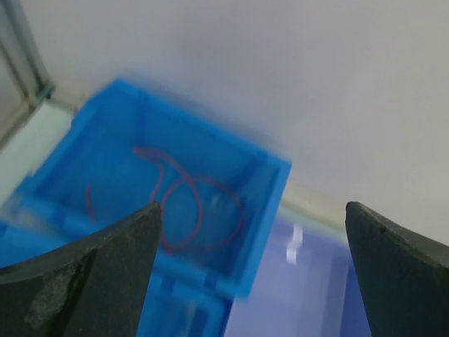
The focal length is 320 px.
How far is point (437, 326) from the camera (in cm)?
7.5
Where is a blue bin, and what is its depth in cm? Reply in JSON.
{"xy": [93, 179], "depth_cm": 37.8}
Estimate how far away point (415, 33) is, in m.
0.223
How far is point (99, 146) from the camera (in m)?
0.390
